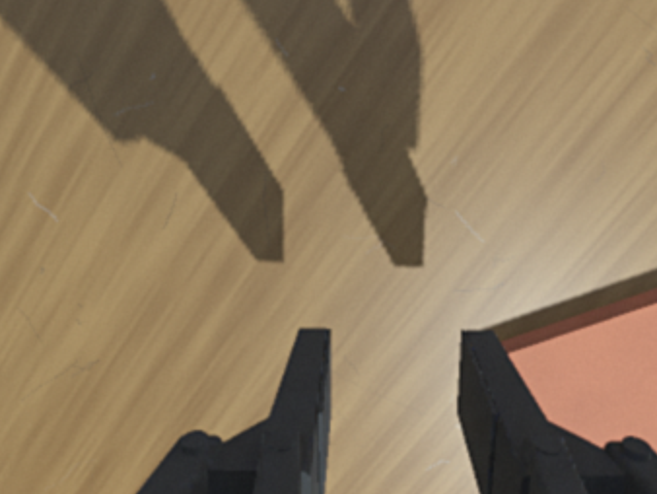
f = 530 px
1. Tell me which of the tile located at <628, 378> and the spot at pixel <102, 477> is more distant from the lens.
The spot at pixel <102, 477>
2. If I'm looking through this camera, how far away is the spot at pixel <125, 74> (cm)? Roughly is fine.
15cm
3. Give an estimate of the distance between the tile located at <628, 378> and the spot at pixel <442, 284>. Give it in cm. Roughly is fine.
6cm
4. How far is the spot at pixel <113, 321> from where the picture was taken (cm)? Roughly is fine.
18cm
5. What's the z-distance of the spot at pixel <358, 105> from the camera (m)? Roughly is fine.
0.15m
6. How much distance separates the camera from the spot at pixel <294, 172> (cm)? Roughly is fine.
16cm
